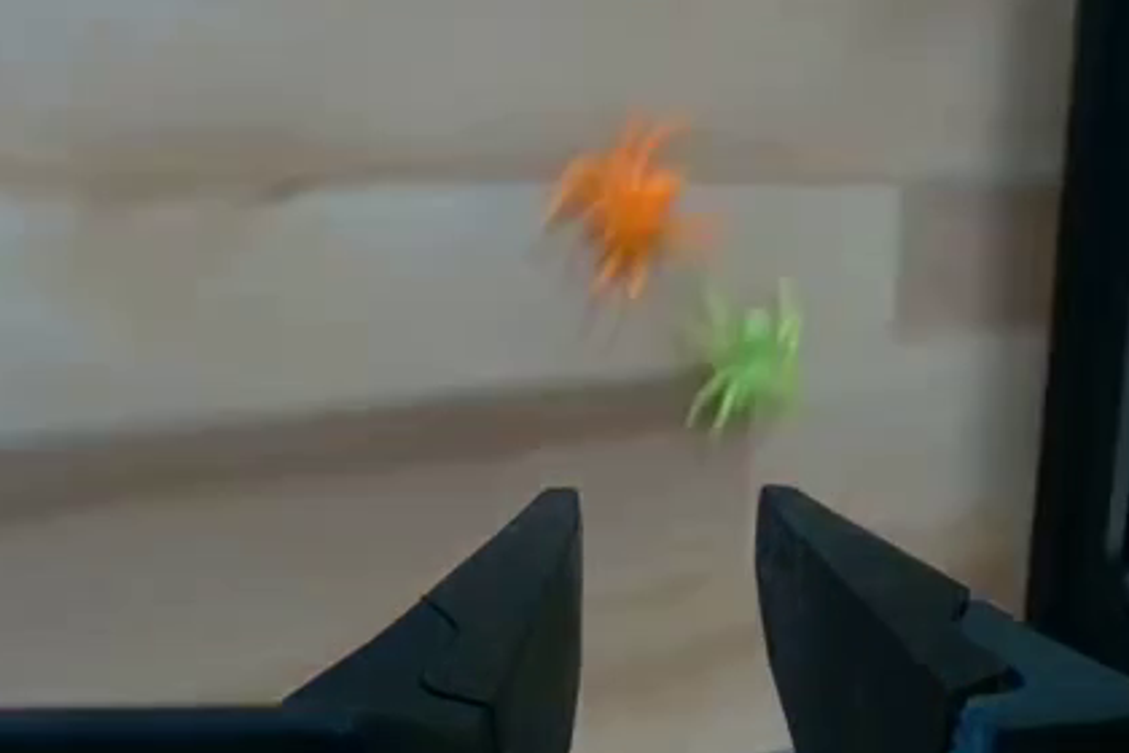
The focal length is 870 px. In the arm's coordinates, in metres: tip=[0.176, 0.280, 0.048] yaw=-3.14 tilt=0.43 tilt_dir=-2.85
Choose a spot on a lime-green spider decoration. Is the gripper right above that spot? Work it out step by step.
Lime-green spider decoration: pixel (748, 345)
Where the gripper would land: (522, 400)
Gap right in the image ≈ 0.050 m
Gap up in the image ≈ 0.007 m
Image right, in the arm's axes = (cos(yaw), sin(yaw)) = (cos(-3.14), sin(-3.14)) = (-1.000, -0.002)
Image up, in the arm's axes = (-sin(yaw), cos(yaw)) = (0.002, -1.000)
Move = gap right * image right + gap up * image up = 0.050 * (-1.000, -0.002) + 0.007 * (0.002, -1.000) = (-0.050, -0.007) m
Goal = tip + move = (0.176, 0.280) + (-0.050, -0.007) = (0.126, 0.273) m
Length of the move = sqrt((-0.050)^2 + (-0.007)^2) = 0.050 m
Lined up (within 0.02 m)? 0.050 >= 0.02, so no
